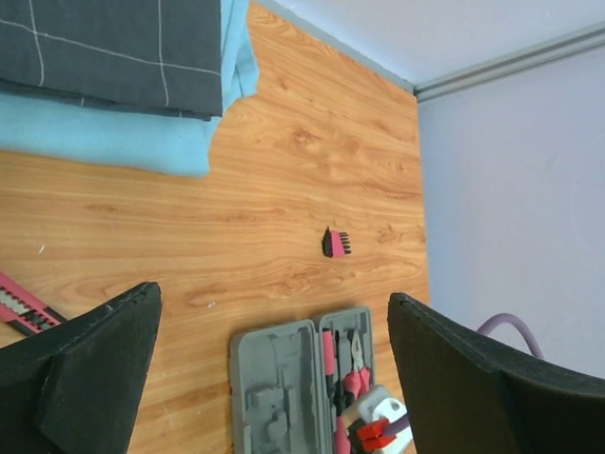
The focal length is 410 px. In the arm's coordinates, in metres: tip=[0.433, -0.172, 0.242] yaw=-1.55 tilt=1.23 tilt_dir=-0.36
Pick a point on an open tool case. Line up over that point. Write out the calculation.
Open tool case: at (274, 394)
Going straight down, the gripper lands at: (54, 305)
Offset right in the picture: about 0.229 m
Offset up in the picture: about -0.083 m
Picture right, in the arm's axes = (cos(yaw), sin(yaw)) = (cos(-1.55), sin(-1.55)) = (0.021, -1.000)
Picture up, in the arm's axes = (-sin(yaw), cos(yaw)) = (1.000, 0.021)
Move = offset right * picture right + offset up * picture up = 0.229 * (0.021, -1.000) + (-0.083) * (1.000, 0.021) = (-0.078, -0.231) m
Target = tip + move = (0.433, -0.172) + (-0.078, -0.231) = (0.355, -0.403) m
Length of the move = sqrt((-0.078)^2 + (-0.231)^2) = 0.244 m
Lined up before the move (within 0.02 m)? 0.244 >= 0.02, so no
